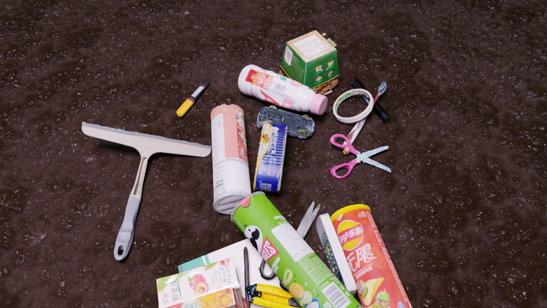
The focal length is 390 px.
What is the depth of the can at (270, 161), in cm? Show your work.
Opposite edges: (275, 123), (266, 191)
Real size across the view ≈ 13.1 cm
Size in the image = √((275 − 266)² + (191 − 123)²) = 69 px
Depth = focal length × real size ÷ size in the image = 390 × 13.1 ÷ 69 = 74.0 cm
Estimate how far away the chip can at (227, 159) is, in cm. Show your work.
Opposite edges: (227, 104), (231, 214)
Real size across the view ≈ 20.8 cm
Size in the image = √((231 − 227)² + (214 − 104)²) = 110 px
Depth = focal length × real size ÷ size in the image = 390 × 20.8 ÷ 110 = 73.7 cm
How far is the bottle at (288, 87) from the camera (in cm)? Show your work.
Opposite edges: (238, 76), (326, 107)
Real size across the view ≈ 19.7 cm
Size in the image = √((326 − 238)² + (107 − 76)²) = 93 px
Depth = focal length × real size ÷ size in the image = 390 × 19.7 ÷ 93 = 82.6 cm
